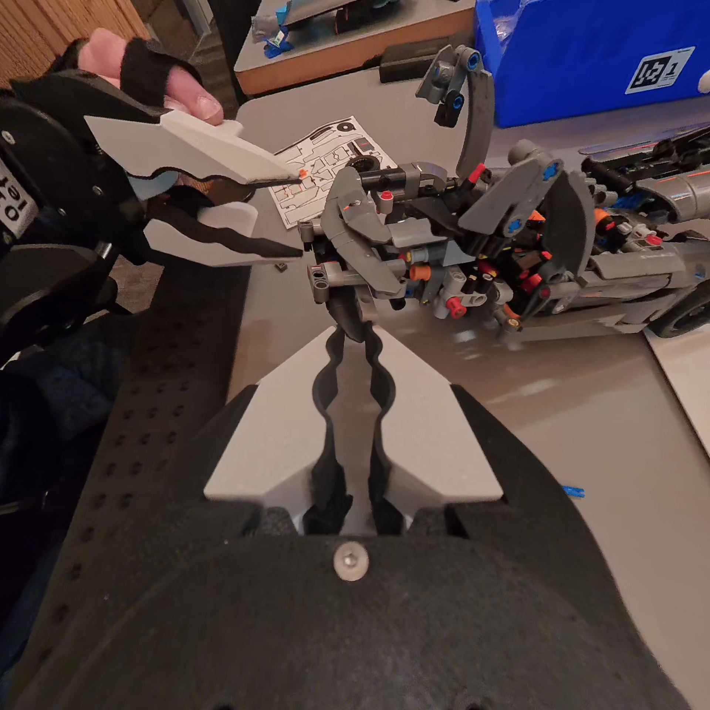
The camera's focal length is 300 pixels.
[INFO] depth margin the point at <590, 5> over the point at <384, 335>: 12.8 centimeters
[INFO] lens-to-point at <675, 655> distance: 14.5 centimeters
[INFO] the point at <40, 175> depth (from camera): 17.1 centimeters
[INFO] farther from lens, the point at <555, 232> or the point at <71, 574>: The point at <71, 574>
[INFO] the point at <681, 378> depth estimate: 19.4 centimeters
[INFO] estimated 3D distance, the point at <384, 335> to the point at <675, 655>: 21.2 centimeters
